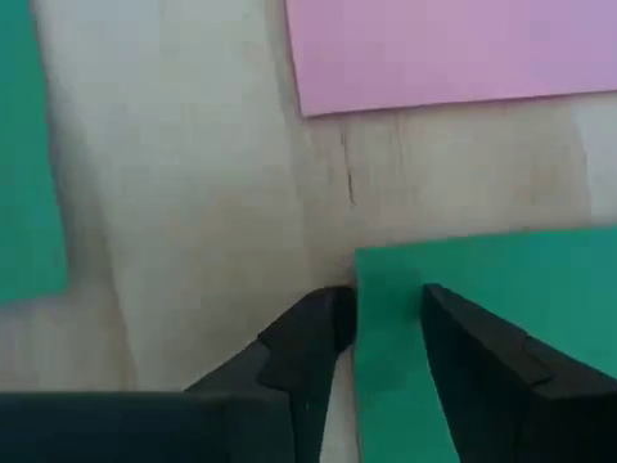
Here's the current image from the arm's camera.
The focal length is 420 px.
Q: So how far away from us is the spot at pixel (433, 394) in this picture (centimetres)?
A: 9.5 cm.
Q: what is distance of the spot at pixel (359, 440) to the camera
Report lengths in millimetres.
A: It's roughly 94 mm from the lens.
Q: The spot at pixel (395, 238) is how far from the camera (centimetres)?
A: Somewhere near 9.5 cm.
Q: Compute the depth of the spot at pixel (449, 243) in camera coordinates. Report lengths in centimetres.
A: I'd estimate 9.7 cm.
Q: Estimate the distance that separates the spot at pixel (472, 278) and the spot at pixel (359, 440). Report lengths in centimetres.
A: Roughly 4.6 cm in a straight line.
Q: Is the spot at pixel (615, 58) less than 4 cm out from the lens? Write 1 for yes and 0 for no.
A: 0
